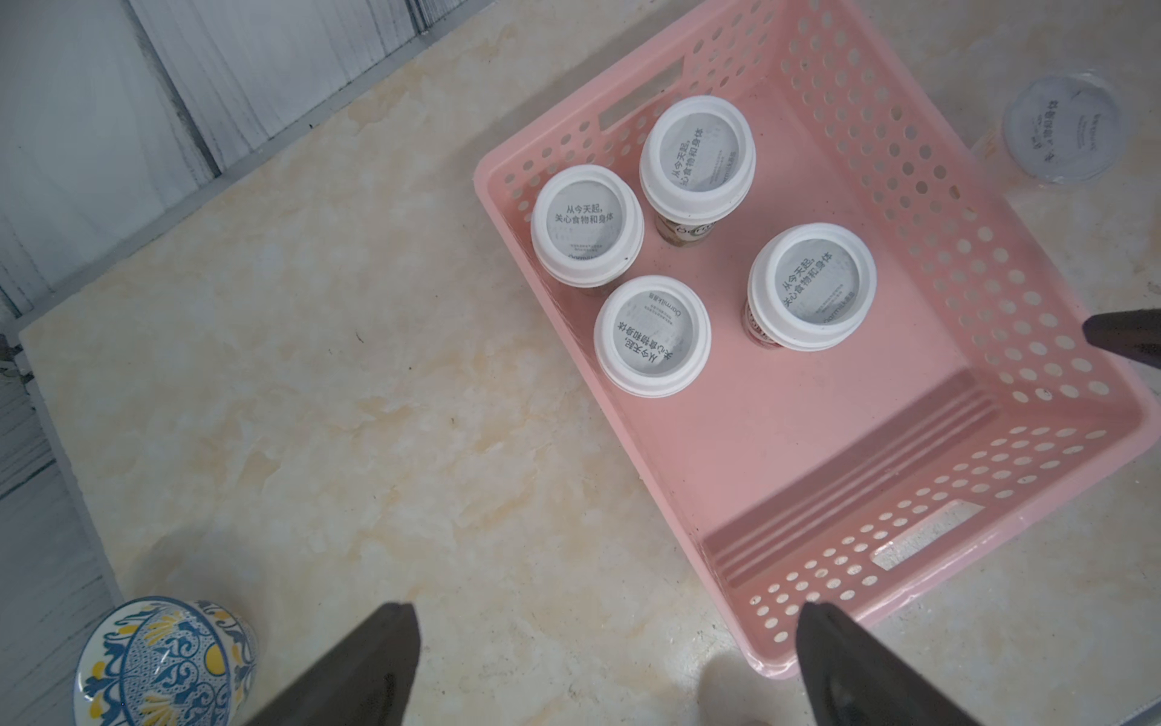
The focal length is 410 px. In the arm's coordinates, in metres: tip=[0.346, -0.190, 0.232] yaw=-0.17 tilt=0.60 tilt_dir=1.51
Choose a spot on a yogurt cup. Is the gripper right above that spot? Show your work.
Yogurt cup: at (699, 160)
Going straight down, the gripper lands at: (613, 486)
Error right in the image ≈ 0.056 m
Error up in the image ≈ 0.192 m
Image right, in the arm's axes = (cos(yaw), sin(yaw)) = (cos(-0.17), sin(-0.17)) = (0.986, -0.169)
Image up, in the arm's axes = (-sin(yaw), cos(yaw)) = (0.169, 0.986)
Move = error right * image right + error up * image up = 0.056 * (0.986, -0.169) + 0.192 * (0.169, 0.986) = (0.088, 0.180) m
Goal = tip + move = (0.346, -0.190) + (0.088, 0.180) = (0.434, -0.010) m
Length of the move = sqrt(0.088^2 + 0.180^2) = 0.200 m
Lined up (within 0.02 m)? 0.200 >= 0.02, so no
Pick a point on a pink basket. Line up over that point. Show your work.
Pink basket: at (840, 470)
Going straight down, the gripper lands at: (613, 486)
Error right in the image ≈ 0.165 m
Error up in the image ≈ 0.012 m
Image right, in the arm's axes = (cos(yaw), sin(yaw)) = (cos(-0.17), sin(-0.17)) = (0.986, -0.169)
Image up, in the arm's axes = (-sin(yaw), cos(yaw)) = (0.169, 0.986)
Move = error right * image right + error up * image up = 0.165 * (0.986, -0.169) + 0.012 * (0.169, 0.986) = (0.165, -0.016) m
Goal = tip + move = (0.346, -0.190) + (0.165, -0.016) = (0.511, -0.206) m
Length of the move = sqrt(0.165^2 + (-0.016)^2) = 0.166 m
Lined up to begin with (within 0.02 m)? 0.166 >= 0.02, so no
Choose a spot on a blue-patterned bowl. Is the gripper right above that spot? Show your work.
Blue-patterned bowl: at (167, 656)
Going straight down, the gripper lands at: (613, 486)
Error right in the image ≈ -0.355 m
Error up in the image ≈ -0.122 m
Image right, in the arm's axes = (cos(yaw), sin(yaw)) = (cos(-0.17), sin(-0.17)) = (0.986, -0.169)
Image up, in the arm's axes = (-sin(yaw), cos(yaw)) = (0.169, 0.986)
Move = error right * image right + error up * image up = -0.355 * (0.986, -0.169) + (-0.122) * (0.169, 0.986) = (-0.371, -0.060) m
Goal = tip + move = (0.346, -0.190) + (-0.371, -0.060) = (-0.025, -0.250) m
Length of the move = sqrt((-0.371)^2 + (-0.060)^2) = 0.376 m
Lined up (within 0.02 m)? 0.376 >= 0.02, so no
